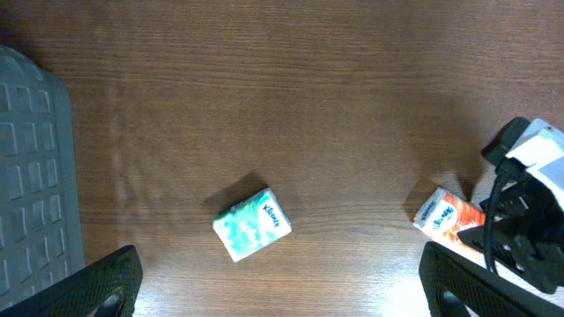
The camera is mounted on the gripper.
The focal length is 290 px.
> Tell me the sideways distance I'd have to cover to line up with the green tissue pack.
With respect to the gripper tips, the lateral displacement of the green tissue pack is 3.1 centimetres to the left.
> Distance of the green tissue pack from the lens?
The green tissue pack appears at a camera distance of 31.2 centimetres.
